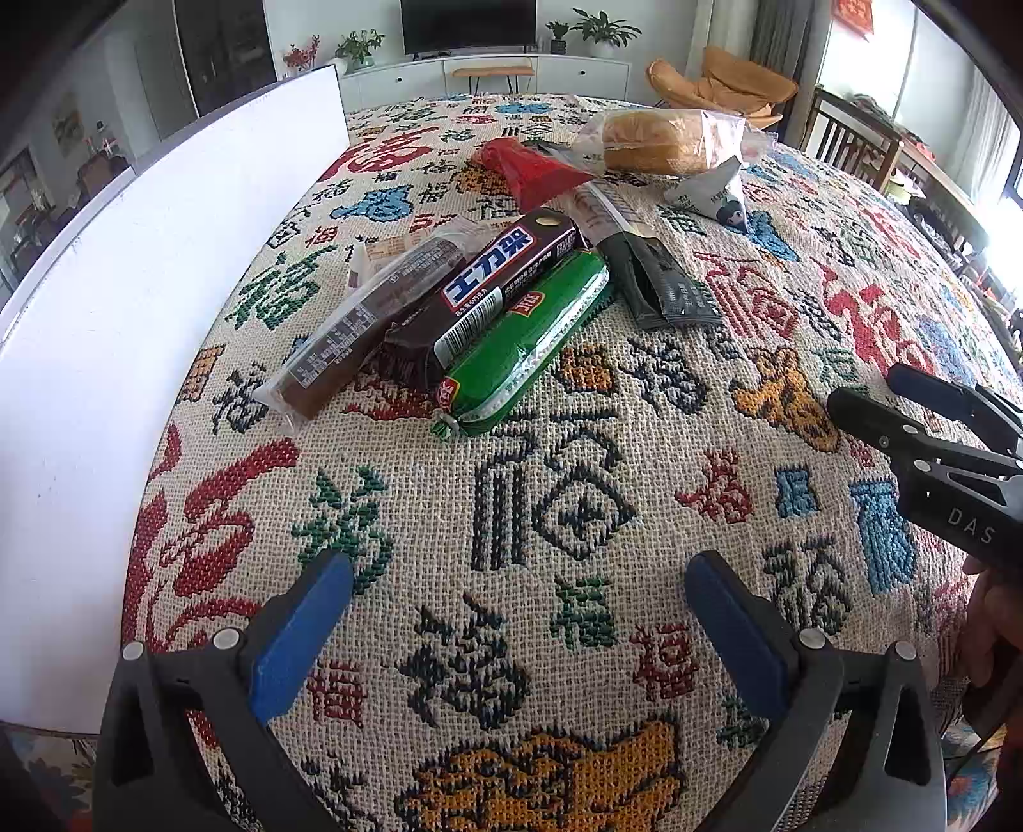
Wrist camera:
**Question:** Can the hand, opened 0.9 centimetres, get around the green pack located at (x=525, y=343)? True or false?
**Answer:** False

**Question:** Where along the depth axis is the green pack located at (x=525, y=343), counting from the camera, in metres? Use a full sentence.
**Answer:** The green pack located at (x=525, y=343) lies at roughly 0.128 metres from the camera.

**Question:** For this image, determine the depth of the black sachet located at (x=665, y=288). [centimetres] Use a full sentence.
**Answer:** The distance between the lens and the black sachet located at (x=665, y=288) is 15.9 centimetres.

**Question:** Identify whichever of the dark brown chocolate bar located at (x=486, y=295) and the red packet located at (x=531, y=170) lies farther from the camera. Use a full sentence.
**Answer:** Of the two, the dark brown chocolate bar located at (x=486, y=295) and the red packet located at (x=531, y=170), the farther is the red packet.

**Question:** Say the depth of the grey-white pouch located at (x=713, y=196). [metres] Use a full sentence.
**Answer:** From the viewpoint of this photo, the grey-white pouch located at (x=713, y=196) is 0.197 metres away.

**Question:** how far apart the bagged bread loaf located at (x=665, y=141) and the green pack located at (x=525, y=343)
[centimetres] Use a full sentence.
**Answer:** From the bagged bread loaf located at (x=665, y=141) to the green pack located at (x=525, y=343) it is 18.6 centimetres.

